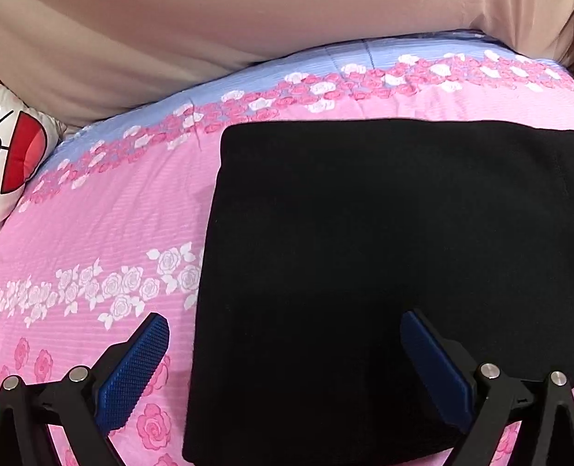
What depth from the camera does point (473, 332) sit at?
11.1 cm

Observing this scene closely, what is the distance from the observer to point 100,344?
18.3 cm

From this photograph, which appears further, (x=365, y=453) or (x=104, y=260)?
(x=104, y=260)

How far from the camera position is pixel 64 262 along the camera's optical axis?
25.5cm

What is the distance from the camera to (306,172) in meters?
0.190

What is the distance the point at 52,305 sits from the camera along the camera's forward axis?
0.719 ft

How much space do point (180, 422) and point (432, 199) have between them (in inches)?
8.22

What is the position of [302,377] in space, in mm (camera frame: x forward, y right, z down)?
(119, 7, 66)

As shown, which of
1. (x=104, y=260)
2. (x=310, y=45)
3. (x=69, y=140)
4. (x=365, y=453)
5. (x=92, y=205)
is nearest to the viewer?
(x=365, y=453)

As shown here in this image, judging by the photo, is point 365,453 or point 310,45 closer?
point 365,453

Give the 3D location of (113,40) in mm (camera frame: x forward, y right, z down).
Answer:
(335, -295, -329)

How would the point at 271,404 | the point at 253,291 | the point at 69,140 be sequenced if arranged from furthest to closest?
the point at 69,140, the point at 253,291, the point at 271,404

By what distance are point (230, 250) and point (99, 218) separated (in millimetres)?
226

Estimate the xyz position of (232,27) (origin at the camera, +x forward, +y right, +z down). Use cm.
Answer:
(35.5, -8.3, -32.0)

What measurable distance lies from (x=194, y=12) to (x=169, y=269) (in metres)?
0.370

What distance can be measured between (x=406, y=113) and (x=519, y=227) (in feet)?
0.668

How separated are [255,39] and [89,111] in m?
0.392

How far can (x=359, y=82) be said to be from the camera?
14.01 inches

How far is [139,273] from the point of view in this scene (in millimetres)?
221

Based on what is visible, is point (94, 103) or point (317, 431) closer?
point (317, 431)

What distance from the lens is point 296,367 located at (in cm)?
12.2

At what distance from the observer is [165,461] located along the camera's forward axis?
12.1 cm

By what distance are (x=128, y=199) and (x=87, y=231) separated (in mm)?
67
